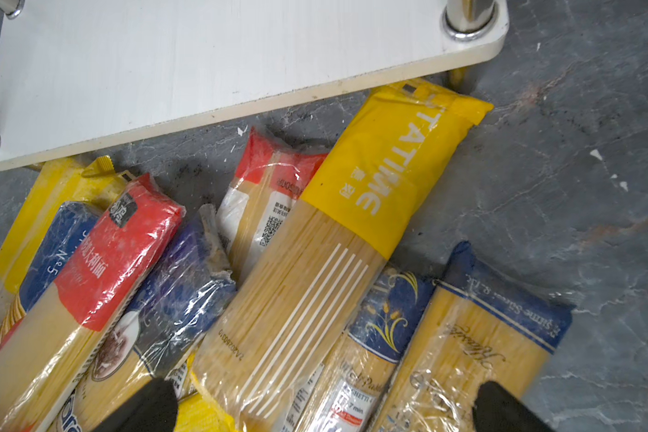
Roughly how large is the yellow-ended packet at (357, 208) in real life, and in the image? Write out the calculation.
True size ≈ 24.5 cm
Edges: (224, 410), (437, 87)
Size in pixels = √((437 - 224)² + (410 - 87)²) = 387 px
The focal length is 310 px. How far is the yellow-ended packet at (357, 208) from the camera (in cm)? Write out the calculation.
Distance = focal length × true size / size in pixels = 310 × 24.5 / 387 = 19.6 cm
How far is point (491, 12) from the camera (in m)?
0.176
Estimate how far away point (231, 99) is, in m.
0.234
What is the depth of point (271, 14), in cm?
23.5
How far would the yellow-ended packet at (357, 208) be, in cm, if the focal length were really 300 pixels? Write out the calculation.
Distance = focal length × true size / size in pixels = 300 × 24.5 / 387 = 19.0 cm
